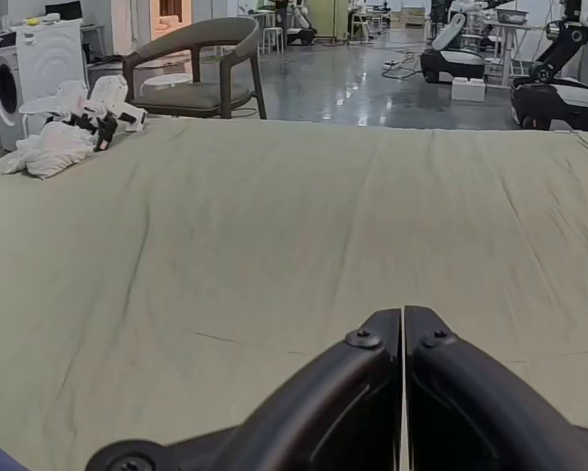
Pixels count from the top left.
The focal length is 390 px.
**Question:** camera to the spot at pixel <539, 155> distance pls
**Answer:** That's 75.0 centimeters.

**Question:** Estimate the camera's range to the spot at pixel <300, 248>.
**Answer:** Around 55.4 centimeters.

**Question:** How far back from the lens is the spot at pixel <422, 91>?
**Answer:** I'd say 345.4 centimeters.

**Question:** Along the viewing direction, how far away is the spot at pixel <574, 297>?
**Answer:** 38.5 centimeters.

